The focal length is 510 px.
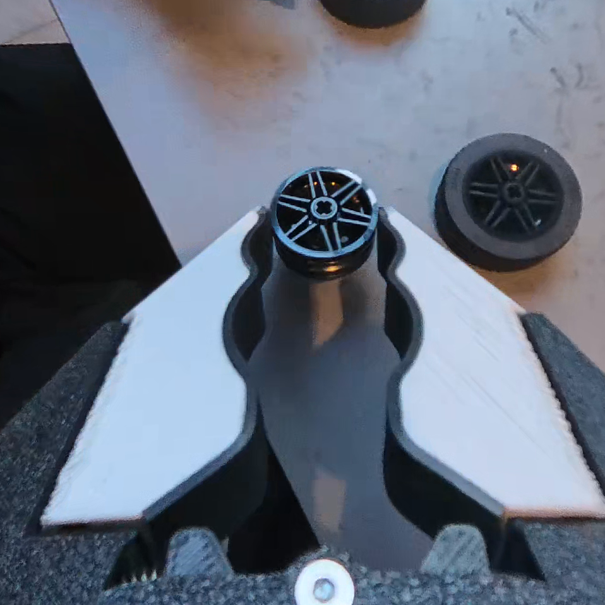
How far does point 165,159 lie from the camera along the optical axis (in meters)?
0.175

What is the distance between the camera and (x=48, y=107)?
0.321m

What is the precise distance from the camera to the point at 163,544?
2.67 inches

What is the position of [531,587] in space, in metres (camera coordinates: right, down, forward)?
(0.024, 0.029, 0.053)

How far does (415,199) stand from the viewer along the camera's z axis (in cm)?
16.6

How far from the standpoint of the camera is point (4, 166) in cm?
30.6

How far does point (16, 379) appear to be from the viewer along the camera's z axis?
0.252 metres

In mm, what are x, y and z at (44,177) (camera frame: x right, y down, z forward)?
(-155, -78, 311)

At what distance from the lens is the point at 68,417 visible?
78 mm

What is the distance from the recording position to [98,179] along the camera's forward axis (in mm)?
318

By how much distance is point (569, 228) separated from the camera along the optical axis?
5.77 inches

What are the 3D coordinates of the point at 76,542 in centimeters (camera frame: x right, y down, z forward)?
(-2.6, 2.8, 6.3)
